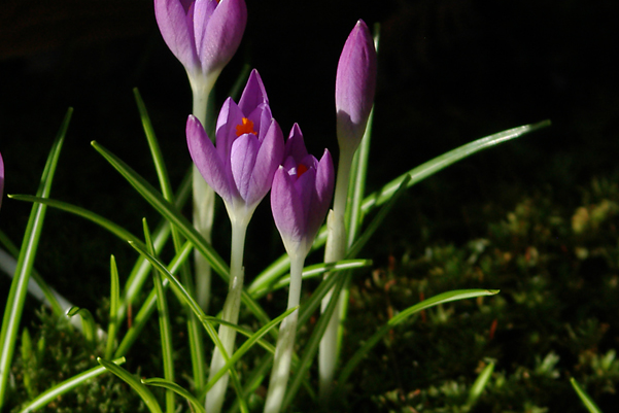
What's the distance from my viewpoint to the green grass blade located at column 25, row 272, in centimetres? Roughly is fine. About 34 centimetres.
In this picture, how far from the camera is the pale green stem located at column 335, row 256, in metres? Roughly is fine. It's about 0.32 metres away.
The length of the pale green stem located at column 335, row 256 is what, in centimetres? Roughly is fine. I'd say 7 centimetres.
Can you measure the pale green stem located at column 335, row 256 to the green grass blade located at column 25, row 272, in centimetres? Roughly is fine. Around 9 centimetres, point to point.
